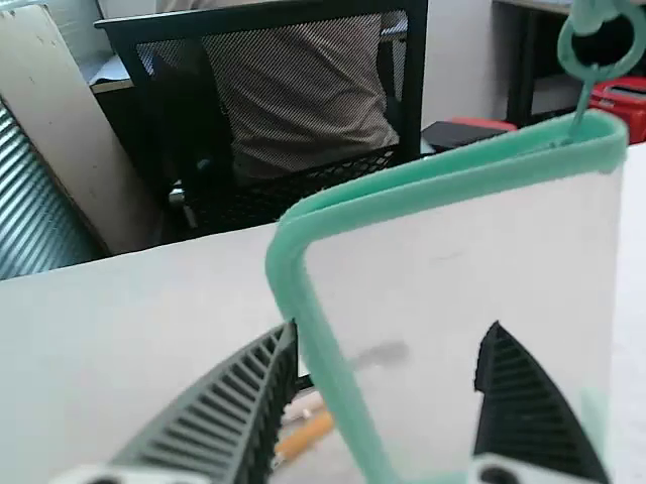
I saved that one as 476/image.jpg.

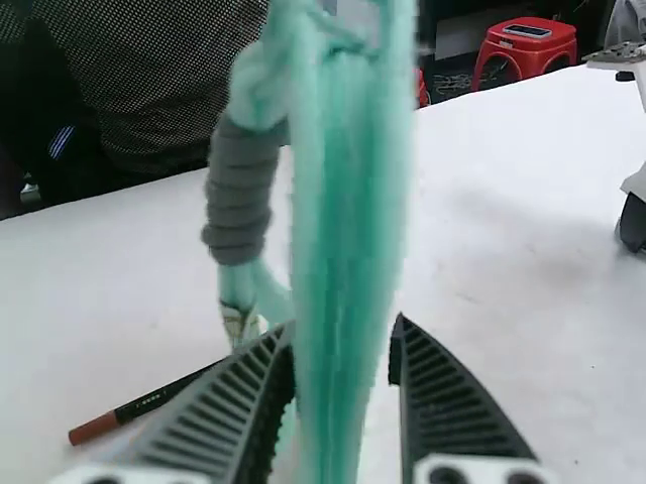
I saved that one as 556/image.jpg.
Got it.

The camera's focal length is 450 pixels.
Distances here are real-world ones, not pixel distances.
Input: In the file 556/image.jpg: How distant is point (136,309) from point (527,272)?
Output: 280 mm or so.
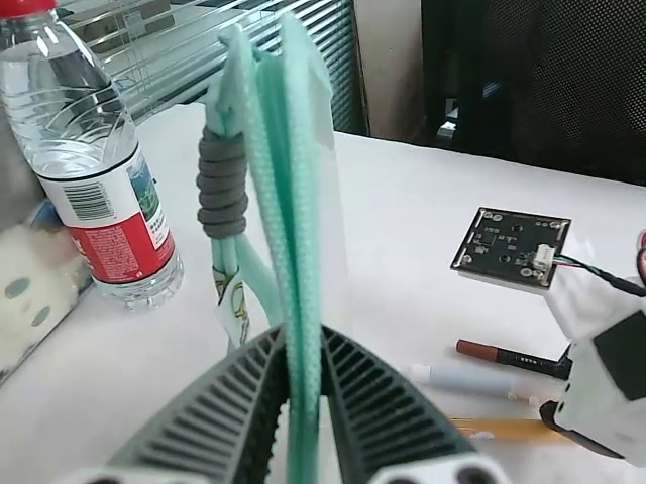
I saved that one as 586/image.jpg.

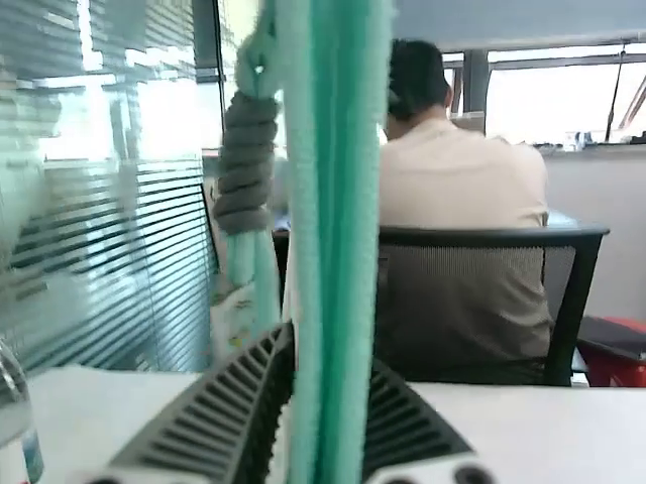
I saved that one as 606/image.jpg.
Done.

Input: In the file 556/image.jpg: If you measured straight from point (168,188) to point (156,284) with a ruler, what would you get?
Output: ~141 mm
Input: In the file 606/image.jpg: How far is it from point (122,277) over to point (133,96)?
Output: Somewhere around 372 mm.
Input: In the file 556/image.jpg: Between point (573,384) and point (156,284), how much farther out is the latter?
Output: My estimate is 94 mm.
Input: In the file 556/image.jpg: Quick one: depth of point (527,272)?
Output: Around 322 mm.
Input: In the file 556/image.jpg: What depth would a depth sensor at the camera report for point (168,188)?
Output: Approximately 455 mm.
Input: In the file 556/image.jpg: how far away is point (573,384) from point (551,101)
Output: It's about 383 mm.
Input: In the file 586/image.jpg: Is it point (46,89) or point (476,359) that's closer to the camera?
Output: Point (46,89).
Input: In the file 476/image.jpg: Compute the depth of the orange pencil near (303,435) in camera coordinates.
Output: About 309 mm from the camera.
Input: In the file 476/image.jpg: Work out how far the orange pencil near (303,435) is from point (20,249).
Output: It comes to 810 mm.
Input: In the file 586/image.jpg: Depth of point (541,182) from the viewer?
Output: It's roughly 447 mm from the lens.
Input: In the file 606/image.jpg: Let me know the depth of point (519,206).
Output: Depth: 855 mm.
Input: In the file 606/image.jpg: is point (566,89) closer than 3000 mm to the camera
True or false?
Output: True
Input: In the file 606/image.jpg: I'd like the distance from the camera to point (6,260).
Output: 665 mm or so.
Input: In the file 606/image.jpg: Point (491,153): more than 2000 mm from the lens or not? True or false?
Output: False
